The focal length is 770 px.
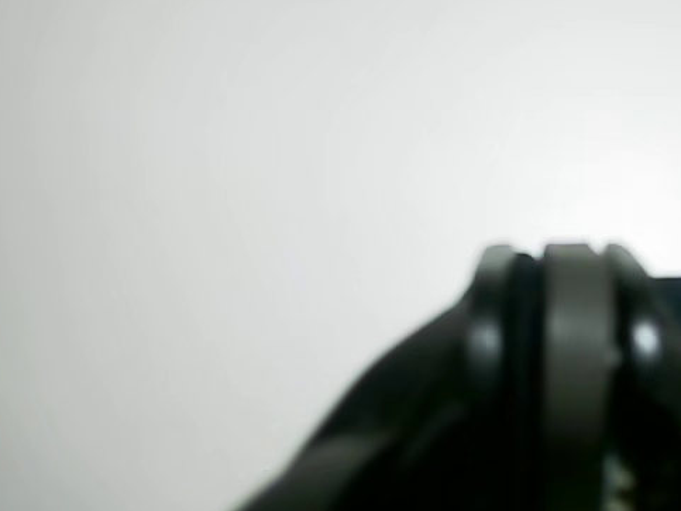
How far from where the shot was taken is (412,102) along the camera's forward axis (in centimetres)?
14.2

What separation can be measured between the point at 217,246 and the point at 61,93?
0.143 ft

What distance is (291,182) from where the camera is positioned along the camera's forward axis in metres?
0.142

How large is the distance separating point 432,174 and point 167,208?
0.151ft

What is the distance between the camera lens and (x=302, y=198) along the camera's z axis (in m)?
0.140

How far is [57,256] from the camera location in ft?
0.487

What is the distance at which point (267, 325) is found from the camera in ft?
0.438

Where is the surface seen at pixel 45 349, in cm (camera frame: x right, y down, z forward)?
(-4.7, 1.6, 14.2)

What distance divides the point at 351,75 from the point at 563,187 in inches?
1.73

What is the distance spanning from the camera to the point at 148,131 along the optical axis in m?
0.153

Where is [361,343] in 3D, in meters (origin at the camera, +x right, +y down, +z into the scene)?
(0.004, 0.014, 0.128)

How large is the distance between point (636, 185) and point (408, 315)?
44 mm

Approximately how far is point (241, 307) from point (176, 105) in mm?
41

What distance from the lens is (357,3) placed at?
0.152 m

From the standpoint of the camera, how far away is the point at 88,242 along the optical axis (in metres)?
0.148

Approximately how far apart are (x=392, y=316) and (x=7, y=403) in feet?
0.210

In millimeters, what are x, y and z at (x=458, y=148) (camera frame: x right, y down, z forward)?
(21, -18, 136)

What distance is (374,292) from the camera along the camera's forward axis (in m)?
0.130
